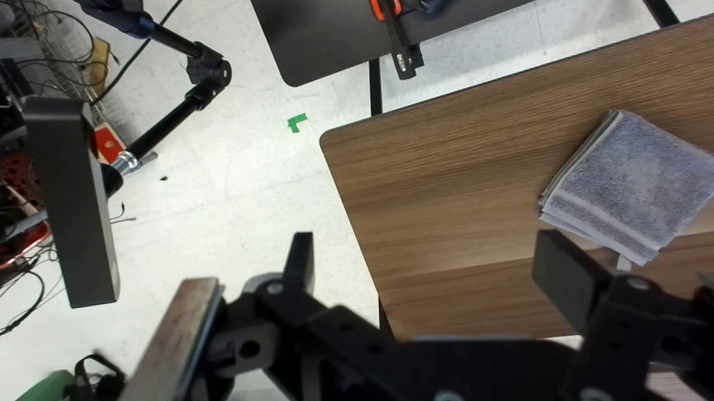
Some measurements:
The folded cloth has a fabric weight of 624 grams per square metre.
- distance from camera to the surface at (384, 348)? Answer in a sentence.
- The camera is 3.3 in from the surface at (384, 348).
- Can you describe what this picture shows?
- A robot gripper is seen above a table with a folded cloth on it, with a dark surface, a black jointed arm and a clutter of cables around a pale floor.
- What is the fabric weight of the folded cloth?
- The folded cloth has a fabric weight of 624 grams per square metre.
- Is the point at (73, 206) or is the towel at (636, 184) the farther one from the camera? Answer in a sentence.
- I'd go with the towel.
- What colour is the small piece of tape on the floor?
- Green
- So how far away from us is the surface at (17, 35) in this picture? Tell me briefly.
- About 61.9 in from the camera.
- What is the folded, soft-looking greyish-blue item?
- A towel
